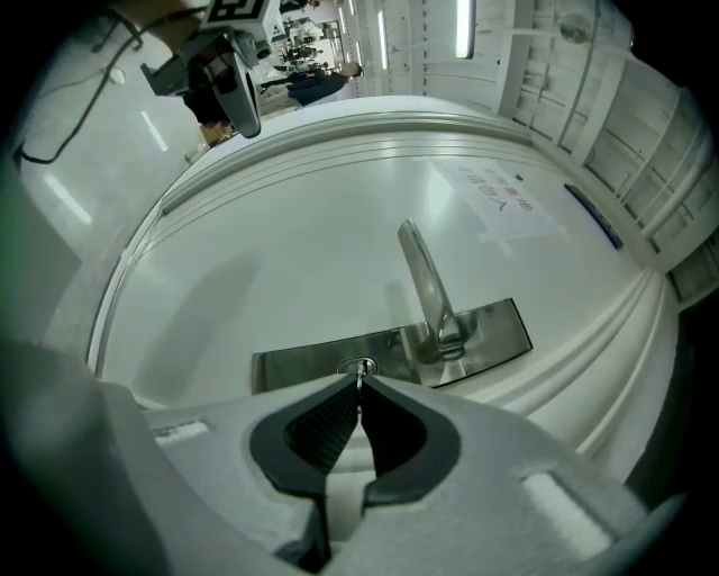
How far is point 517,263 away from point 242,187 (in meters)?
0.727

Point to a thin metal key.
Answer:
(360, 386)

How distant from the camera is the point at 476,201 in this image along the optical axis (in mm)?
272

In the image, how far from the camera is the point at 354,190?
322 millimetres

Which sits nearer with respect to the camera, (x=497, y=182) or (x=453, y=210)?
(x=453, y=210)

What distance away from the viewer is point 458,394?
132mm

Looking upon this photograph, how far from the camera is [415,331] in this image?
0.553ft

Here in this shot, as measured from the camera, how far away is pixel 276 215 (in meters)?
0.317

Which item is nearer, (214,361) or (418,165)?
(214,361)

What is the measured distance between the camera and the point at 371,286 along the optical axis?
211 millimetres

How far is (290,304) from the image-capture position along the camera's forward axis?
0.213 meters

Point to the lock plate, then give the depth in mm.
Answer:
(493, 332), 157 mm

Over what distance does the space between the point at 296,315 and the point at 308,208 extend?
220 mm

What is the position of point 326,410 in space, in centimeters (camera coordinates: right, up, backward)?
(-1.5, -5.5, -6.4)

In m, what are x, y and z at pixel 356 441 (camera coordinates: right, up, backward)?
(-0.003, -0.133, -0.116)

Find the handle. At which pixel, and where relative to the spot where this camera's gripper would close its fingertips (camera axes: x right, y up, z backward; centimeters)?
(427,282), offset (6.0, 5.6, -2.1)

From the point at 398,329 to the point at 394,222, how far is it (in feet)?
0.571

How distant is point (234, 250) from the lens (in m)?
0.286

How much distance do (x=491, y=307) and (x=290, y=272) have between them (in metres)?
0.271

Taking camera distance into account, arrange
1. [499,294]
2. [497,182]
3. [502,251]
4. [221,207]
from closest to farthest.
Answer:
[499,294], [502,251], [497,182], [221,207]
